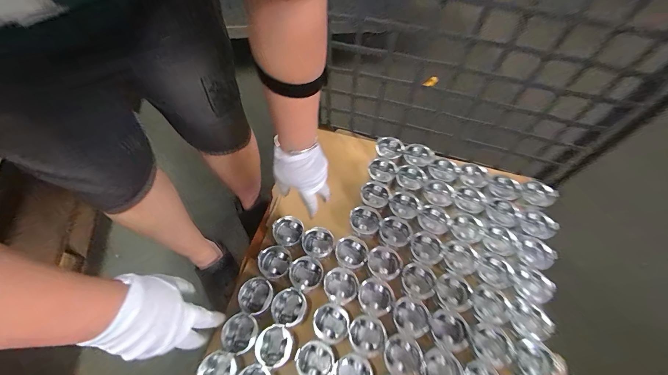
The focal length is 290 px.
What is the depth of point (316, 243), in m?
0.627
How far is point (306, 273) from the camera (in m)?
0.588
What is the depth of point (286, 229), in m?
0.634
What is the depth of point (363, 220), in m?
0.640
